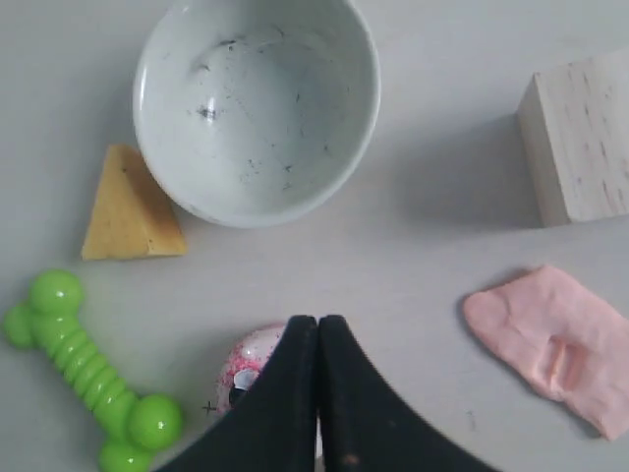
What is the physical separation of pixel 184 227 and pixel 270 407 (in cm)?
23.7

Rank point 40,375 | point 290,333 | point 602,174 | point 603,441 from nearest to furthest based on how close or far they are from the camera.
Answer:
point 290,333, point 602,174, point 603,441, point 40,375

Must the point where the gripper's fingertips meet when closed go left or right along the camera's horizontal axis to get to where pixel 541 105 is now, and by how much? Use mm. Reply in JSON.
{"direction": "right", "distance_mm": 88}

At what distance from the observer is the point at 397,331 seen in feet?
0.861

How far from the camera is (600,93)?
0.608 feet

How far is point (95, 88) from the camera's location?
1.059ft

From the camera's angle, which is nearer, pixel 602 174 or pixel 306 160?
pixel 602 174

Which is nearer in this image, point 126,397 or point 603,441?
point 603,441

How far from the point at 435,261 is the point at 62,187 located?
0.811ft

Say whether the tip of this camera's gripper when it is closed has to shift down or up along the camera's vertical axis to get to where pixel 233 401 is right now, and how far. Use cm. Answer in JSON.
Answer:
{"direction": "down", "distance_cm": 5.6}

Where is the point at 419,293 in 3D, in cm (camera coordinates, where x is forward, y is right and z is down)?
(26.0, 5.7, 4.1)

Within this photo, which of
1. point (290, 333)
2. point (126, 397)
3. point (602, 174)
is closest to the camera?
point (290, 333)

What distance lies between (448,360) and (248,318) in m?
0.115

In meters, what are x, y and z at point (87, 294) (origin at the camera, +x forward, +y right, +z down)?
(0.319, -0.147, 0.050)

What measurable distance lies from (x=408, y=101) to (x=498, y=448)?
18.5cm

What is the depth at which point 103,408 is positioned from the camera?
0.285 metres

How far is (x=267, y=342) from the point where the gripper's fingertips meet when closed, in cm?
13.2

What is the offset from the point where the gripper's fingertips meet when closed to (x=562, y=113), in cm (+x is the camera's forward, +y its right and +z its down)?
(6.9, 9.5, -7.4)

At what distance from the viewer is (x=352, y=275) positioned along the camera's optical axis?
270mm

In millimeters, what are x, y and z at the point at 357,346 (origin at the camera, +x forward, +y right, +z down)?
(100, 9, 27)

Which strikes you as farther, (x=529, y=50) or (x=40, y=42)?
(x=40, y=42)

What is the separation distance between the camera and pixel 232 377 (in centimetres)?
24.3

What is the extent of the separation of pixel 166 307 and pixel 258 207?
105mm

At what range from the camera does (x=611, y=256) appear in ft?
0.773

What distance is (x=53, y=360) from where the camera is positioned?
29.7 centimetres

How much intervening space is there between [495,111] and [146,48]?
18.3 cm

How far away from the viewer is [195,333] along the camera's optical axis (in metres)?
0.296
